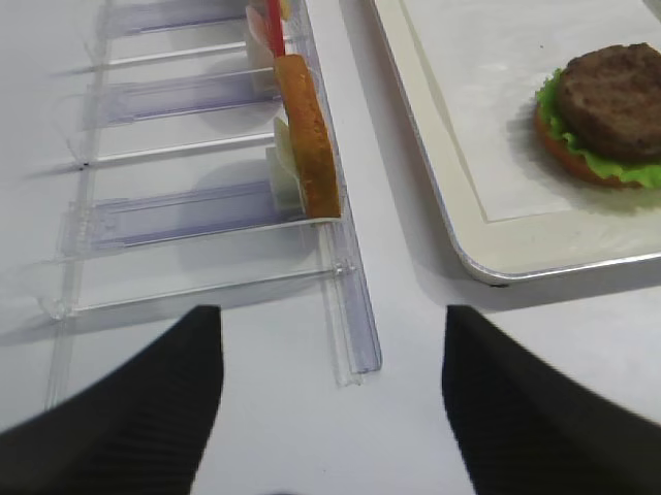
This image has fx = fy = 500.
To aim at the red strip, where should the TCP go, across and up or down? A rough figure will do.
Left by 0.04 metres / up by 0.06 metres
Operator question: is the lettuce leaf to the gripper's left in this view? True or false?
False
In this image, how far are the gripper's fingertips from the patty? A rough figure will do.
0.29 metres
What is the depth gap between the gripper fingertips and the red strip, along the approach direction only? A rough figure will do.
0.27 metres
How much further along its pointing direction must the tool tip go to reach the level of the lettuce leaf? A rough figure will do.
0.20 metres
